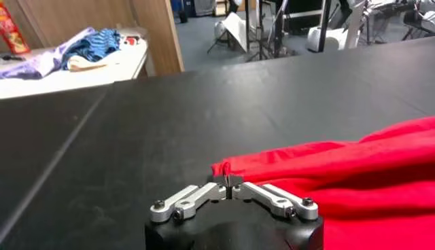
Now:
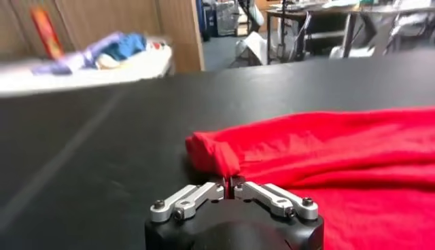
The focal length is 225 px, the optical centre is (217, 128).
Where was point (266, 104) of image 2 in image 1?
[243, 110]
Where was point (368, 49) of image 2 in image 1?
[343, 30]
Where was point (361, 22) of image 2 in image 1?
[337, 1]
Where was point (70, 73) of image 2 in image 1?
[39, 76]
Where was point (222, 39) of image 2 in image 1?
[200, 19]
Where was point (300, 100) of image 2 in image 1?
[275, 105]
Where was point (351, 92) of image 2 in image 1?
[322, 94]
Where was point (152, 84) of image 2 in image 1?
[129, 88]
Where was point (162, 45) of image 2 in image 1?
[137, 39]
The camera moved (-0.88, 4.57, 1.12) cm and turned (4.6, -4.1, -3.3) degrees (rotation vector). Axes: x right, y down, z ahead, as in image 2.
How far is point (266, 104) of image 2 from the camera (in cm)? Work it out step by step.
Match in image 1: (243, 110)
Lens distortion: small
Corrected for the turn = (243, 110) rotated by (-4.6, 4.1, 3.3) degrees = (260, 130)
Parallax in y = 130 - 104 = 26 px
Pixels from centre = 130 - 128 = 2 px
Depth = (focal length · move down - pixels from centre · move ahead) / parallax = (225 · 4.57 - 2 · 1.12) / 26 = (1028.25 - 2.24) / 26 = 1026.01 / 26 = 39.5 cm
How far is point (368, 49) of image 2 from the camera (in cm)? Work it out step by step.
Match in image 1: (343, 30)
Lens distortion: small
Corrected for the turn = (343, 30) rotated by (-4.6, 4.1, 3.3) degrees = (366, 55)
Parallax in y = 55 - 49 = 6 px, too small to triangulate
Depth ≈ 257.0 cm
